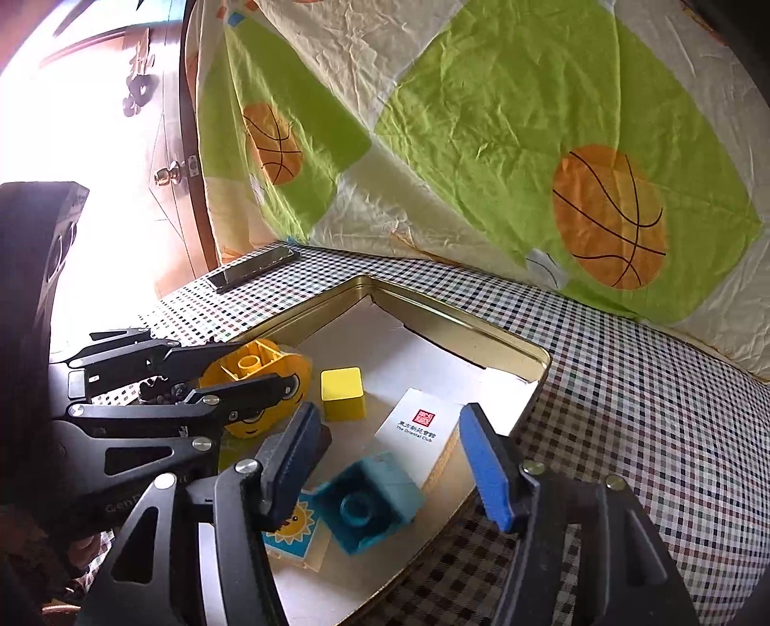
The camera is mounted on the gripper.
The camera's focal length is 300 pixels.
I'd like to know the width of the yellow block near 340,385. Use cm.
2.9

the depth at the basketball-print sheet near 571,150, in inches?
8.9

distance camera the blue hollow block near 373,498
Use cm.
11.8

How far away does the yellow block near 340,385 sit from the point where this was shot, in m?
0.201

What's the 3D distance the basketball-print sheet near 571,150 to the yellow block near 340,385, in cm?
32.2

